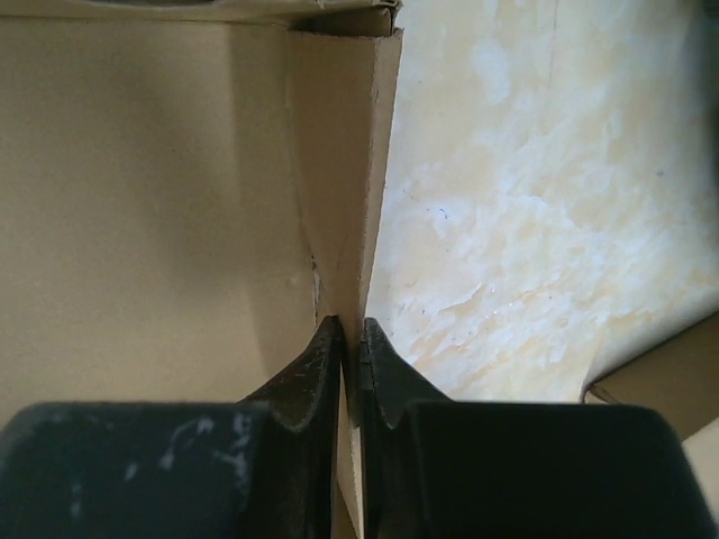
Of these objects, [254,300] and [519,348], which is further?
[519,348]

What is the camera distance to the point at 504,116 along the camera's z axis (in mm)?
178

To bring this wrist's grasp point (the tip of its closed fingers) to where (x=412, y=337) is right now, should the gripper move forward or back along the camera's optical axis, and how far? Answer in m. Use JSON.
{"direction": "forward", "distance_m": 0.068}

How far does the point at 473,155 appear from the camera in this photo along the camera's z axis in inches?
7.11

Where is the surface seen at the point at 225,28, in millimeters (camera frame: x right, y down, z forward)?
(-38, -69, 123)

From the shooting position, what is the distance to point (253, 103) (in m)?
0.136

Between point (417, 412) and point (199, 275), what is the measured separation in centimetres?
13.6

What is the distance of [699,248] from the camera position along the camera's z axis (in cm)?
29.5

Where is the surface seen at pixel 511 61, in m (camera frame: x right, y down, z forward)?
(0.058, -0.081, 0.167)

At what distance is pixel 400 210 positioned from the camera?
178 millimetres

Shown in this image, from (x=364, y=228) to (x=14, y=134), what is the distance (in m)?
0.096

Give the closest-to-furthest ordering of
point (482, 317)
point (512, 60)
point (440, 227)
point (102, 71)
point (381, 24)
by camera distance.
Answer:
point (381, 24)
point (102, 71)
point (512, 60)
point (440, 227)
point (482, 317)

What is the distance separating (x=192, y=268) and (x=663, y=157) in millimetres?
242

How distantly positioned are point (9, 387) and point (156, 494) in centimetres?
15.7

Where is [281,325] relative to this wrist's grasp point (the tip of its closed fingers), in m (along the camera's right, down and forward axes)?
(-0.028, 0.001, 0.031)

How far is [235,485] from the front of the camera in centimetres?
3.1

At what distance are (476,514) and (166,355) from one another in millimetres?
158

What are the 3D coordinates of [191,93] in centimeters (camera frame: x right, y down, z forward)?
(-4.9, -5.2, 12.8)

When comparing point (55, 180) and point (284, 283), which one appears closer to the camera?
point (55, 180)

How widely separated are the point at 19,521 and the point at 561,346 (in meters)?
0.295

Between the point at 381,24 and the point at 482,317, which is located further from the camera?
the point at 482,317

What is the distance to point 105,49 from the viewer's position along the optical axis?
4.50 inches

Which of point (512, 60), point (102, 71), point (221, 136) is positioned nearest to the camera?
point (102, 71)

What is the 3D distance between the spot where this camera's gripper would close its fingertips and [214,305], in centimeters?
5.3

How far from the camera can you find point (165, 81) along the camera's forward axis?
123mm

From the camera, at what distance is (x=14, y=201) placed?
0.399 ft

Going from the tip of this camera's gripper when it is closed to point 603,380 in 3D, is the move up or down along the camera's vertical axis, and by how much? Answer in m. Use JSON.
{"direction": "down", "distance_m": 0.058}
